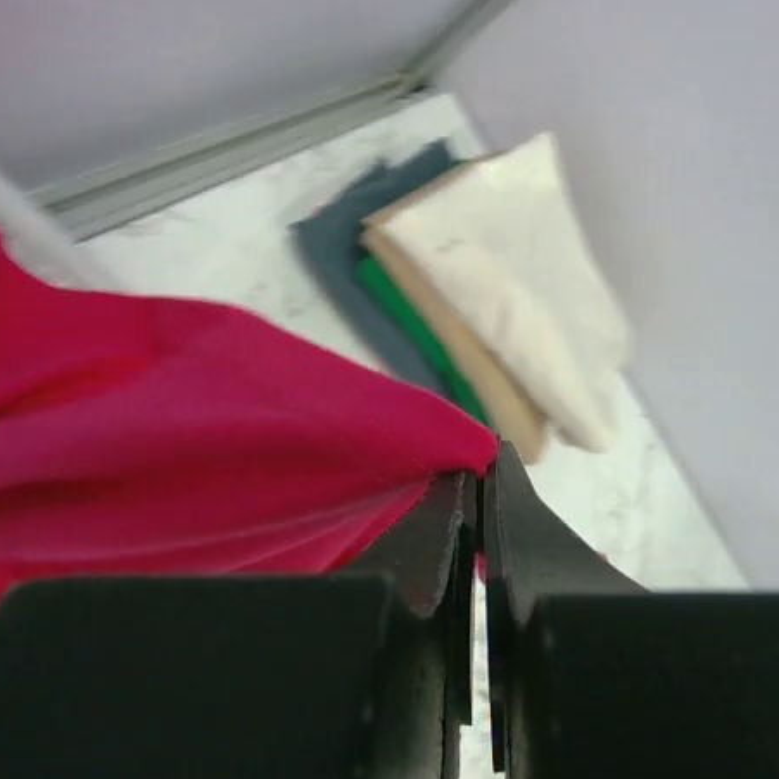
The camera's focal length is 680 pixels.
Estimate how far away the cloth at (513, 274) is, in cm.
54.6
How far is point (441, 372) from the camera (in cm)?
56.1
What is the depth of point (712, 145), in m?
0.635
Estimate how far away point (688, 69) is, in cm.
61.2
